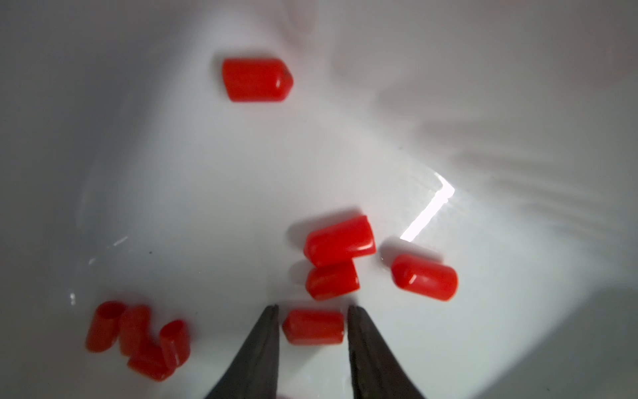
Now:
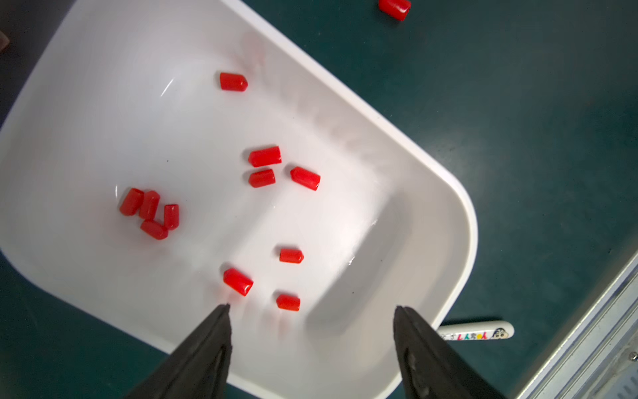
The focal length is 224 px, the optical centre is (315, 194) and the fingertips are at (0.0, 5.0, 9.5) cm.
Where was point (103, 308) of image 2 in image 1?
out of view
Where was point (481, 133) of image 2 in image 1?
out of view
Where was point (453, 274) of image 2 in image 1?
out of view
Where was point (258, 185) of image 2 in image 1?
[327, 296]
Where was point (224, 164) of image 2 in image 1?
[255, 255]
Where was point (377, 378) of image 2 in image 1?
out of view
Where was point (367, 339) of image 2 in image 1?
out of view
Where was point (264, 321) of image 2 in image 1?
out of view
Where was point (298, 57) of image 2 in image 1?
out of view
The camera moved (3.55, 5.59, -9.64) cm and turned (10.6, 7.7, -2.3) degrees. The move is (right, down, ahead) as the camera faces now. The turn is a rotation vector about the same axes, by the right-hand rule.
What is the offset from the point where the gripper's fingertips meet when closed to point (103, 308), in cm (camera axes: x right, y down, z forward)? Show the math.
In image 1: out of view, so can't triangulate
Estimated depth ≈ 12.9 cm
Right of the camera ≈ -12.3 cm
Down from the camera ≈ 6.2 cm
Offset = (right, down, depth) − fingertips = (-12.3, 6.2, 12.9) − (0.0, 5.0, 9.5) = (-12.3, 1.2, 3.4) cm
Is that point where the fingertips would close? no
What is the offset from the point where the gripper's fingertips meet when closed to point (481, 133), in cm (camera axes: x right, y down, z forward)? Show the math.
In image 1: out of view, so can't triangulate
Estimated depth ≈ 19.7 cm
Right of the camera ≈ 14.6 cm
Down from the camera ≈ -5.0 cm
Offset = (right, down, depth) − fingertips = (14.6, -5.0, 19.7) − (0.0, 5.0, 9.5) = (14.6, -10.0, 10.2) cm
Is that point where the fingertips would close? no
